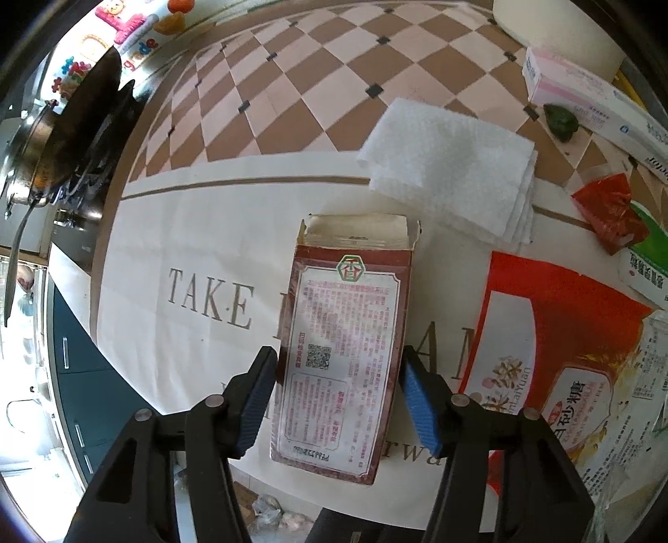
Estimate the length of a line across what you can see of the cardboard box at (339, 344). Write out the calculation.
Physical span ≈ 4.9 cm
Endpoints: (280, 337), (401, 352)
Apparent span = √((401 − 280)² + (352 − 337)²) = 122 px
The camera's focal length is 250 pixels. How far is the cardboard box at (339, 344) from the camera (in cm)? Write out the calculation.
Depth = focal length × physical span ÷ apparent span = 250 × 4.9 ÷ 122 = 10.0 cm
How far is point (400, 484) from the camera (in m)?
0.10
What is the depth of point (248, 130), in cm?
16.7
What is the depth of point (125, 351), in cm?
19.3
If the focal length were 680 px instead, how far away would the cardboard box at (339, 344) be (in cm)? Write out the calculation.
Depth = focal length × physical span ÷ apparent span = 680 × 4.9 ÷ 122 = 27.3 cm
